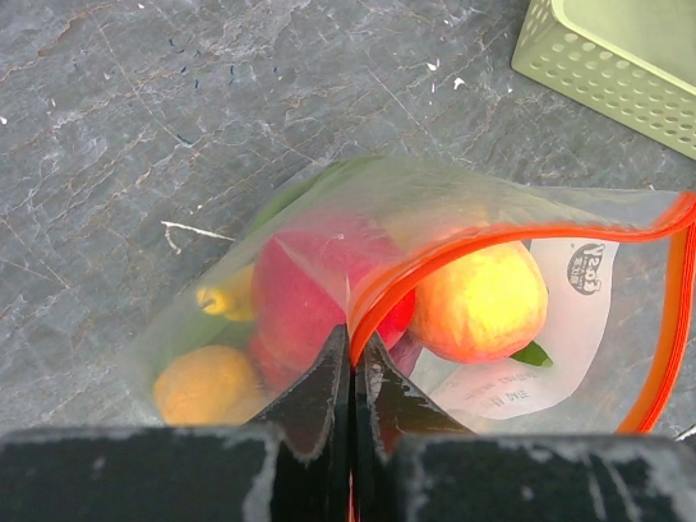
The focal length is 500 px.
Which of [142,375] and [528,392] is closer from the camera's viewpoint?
[528,392]

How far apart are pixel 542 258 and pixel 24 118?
34.2cm

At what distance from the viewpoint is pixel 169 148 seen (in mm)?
356

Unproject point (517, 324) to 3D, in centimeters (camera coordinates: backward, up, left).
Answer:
(-23.3, -3.0, -8.0)

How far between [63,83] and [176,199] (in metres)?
0.109

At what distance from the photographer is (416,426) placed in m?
0.076

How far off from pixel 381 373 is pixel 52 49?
0.363 metres

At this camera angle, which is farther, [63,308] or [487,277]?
[63,308]

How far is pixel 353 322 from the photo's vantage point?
0.443 ft

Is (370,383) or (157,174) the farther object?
(157,174)

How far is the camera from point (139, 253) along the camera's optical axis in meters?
0.346

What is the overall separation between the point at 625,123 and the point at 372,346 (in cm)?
40.5

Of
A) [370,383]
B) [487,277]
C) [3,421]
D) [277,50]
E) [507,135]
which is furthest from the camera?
[507,135]

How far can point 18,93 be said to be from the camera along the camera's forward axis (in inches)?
13.40

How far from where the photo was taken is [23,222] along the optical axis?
13.15 inches

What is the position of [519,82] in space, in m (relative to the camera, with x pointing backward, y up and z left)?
(-0.414, 0.150, -0.144)

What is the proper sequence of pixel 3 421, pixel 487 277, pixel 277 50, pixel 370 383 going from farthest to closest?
1. pixel 277 50
2. pixel 3 421
3. pixel 487 277
4. pixel 370 383

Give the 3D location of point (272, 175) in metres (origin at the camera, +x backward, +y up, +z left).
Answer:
(-0.368, 0.063, 0.055)

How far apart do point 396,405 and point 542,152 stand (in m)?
0.379

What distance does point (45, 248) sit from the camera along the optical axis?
0.335m

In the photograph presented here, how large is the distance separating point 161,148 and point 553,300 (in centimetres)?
27.7

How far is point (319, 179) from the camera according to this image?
0.368 m

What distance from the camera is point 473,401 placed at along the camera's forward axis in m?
0.227
